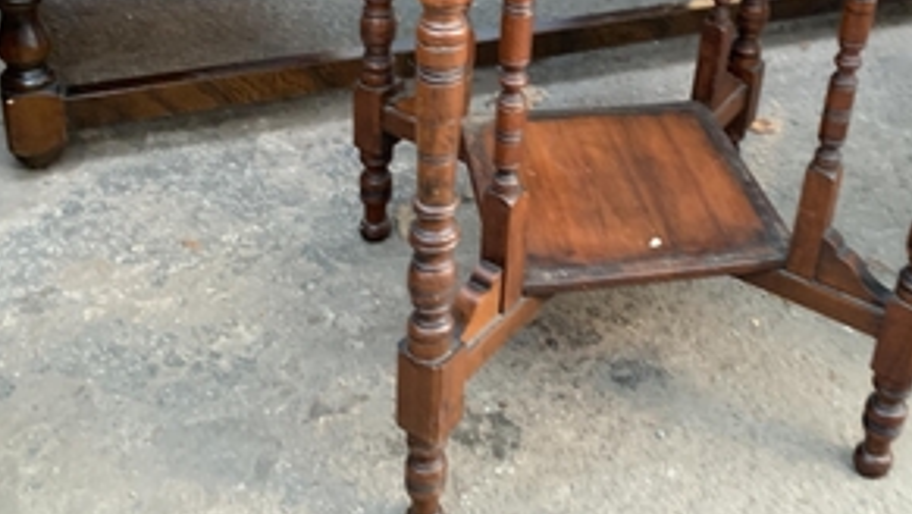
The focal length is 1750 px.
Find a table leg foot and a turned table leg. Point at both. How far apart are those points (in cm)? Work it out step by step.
Table leg foot: at (29, 86), depth ≈ 192.2 cm
Turned table leg: at (437, 155), depth ≈ 144.9 cm
Offset across the image ≈ 49.2 cm
Depth offset = 192.2 − 144.9 = 47.3 cm
Distance = √(offset across the image² + depth offset²) = √(49.2² + 47.3²) = 68.2 cm
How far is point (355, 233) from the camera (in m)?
1.922
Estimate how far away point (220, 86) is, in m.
2.034
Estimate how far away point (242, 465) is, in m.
1.608
